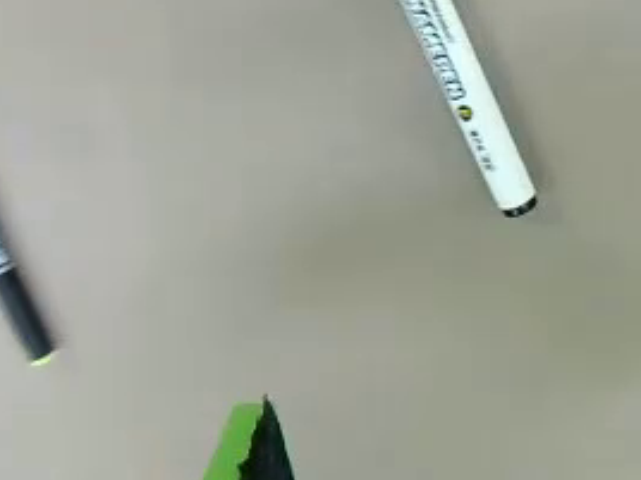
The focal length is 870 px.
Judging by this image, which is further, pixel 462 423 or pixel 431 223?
pixel 462 423

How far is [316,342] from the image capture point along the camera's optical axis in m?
0.253

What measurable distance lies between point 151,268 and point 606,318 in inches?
5.17

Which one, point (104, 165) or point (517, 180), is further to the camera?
point (104, 165)

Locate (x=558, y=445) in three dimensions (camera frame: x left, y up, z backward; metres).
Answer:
(-0.069, -0.063, -0.249)

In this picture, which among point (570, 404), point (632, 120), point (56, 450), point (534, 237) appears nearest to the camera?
point (632, 120)

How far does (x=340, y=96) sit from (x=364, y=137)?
1.2 centimetres

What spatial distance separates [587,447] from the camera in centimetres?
24.7

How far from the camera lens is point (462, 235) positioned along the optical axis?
226mm

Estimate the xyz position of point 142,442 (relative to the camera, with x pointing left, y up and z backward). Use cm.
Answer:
(6.2, -7.0, -29.1)

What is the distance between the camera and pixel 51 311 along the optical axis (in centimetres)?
27.6

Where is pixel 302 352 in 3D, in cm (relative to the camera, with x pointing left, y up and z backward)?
(0.6, -3.3, -25.6)

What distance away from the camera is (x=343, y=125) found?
221 millimetres

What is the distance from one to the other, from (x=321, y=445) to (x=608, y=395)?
0.090 meters

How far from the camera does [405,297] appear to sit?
0.239 meters

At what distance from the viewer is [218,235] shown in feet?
0.804

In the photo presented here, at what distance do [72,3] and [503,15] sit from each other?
116mm

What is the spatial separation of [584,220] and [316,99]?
2.98 inches

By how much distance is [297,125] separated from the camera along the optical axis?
8.83 inches

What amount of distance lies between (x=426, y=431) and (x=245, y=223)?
0.272 ft

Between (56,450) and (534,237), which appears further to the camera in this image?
(56,450)

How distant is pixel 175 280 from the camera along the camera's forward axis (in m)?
0.256

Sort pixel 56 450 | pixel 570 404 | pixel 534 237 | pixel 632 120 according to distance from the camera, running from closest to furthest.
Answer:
pixel 632 120 < pixel 534 237 < pixel 570 404 < pixel 56 450
